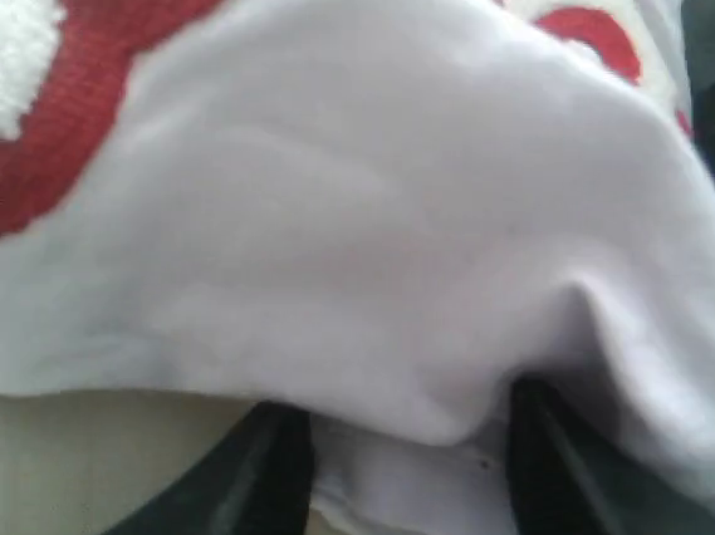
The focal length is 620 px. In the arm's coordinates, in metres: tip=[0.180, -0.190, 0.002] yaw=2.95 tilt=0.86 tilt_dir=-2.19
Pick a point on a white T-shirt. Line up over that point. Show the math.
White T-shirt: pixel (378, 230)
Where the gripper would land: (408, 428)
Error right in the picture ≈ -0.019 m
Error up in the picture ≈ 0.026 m
Picture right, in the arm's axes = (cos(yaw), sin(yaw)) = (cos(2.95), sin(2.95)) = (-0.982, 0.190)
Picture up, in the arm's axes = (-sin(yaw), cos(yaw)) = (-0.190, -0.982)
Move = error right × picture right + error up × picture up = -0.019 × (-0.982, 0.190) + 0.026 × (-0.190, -0.982) = (0.014, -0.029) m
Target = tip + move = (0.180, -0.190) + (0.014, -0.029) = (0.194, -0.219) m
Length of the move = √(0.014² + (-0.029)²) = 0.032 m
Lined up to begin with (within 0.02 m)? 0.032 ≥ 0.02, so no
